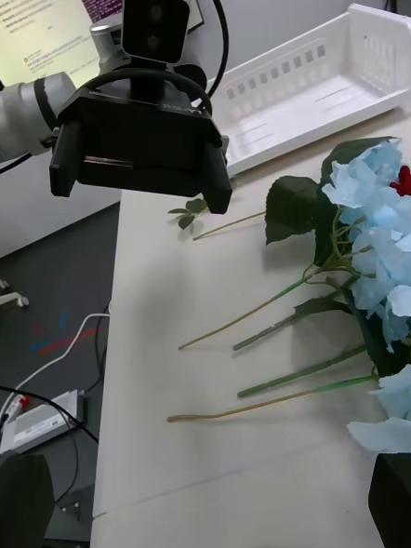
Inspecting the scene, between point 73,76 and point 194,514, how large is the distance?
190.7 cm

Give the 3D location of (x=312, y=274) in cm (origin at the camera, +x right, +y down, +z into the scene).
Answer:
(11.9, 0.1, 40.7)

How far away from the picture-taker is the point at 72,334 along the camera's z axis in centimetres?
183.3

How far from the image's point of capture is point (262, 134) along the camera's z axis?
74.5 centimetres

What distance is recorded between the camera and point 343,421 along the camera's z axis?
0.308 meters

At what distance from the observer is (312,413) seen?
32.3cm

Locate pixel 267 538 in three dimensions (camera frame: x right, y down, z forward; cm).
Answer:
(4.7, 20.1, 26.9)

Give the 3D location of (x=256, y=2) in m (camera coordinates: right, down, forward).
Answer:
(0.270, -1.446, 1.966)

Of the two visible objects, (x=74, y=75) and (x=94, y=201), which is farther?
(x=94, y=201)

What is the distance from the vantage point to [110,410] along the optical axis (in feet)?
1.368

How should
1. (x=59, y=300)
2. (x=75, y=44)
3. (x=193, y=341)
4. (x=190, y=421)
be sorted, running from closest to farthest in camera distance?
(x=190, y=421) < (x=193, y=341) < (x=75, y=44) < (x=59, y=300)

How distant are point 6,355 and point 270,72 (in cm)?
187.2

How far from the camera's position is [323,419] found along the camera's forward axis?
12.43 inches

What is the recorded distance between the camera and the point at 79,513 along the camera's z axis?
45.49 inches

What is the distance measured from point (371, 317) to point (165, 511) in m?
0.242

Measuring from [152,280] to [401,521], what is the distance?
50.0 cm

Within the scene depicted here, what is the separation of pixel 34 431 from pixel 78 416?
17.1 centimetres

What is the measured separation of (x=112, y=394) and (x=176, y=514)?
165 millimetres

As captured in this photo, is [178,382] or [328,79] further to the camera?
[328,79]

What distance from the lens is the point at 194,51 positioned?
208.4 cm

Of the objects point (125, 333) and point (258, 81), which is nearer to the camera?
point (125, 333)

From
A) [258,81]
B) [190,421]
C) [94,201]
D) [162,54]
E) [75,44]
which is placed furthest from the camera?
[94,201]

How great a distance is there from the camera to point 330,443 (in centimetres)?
29.9
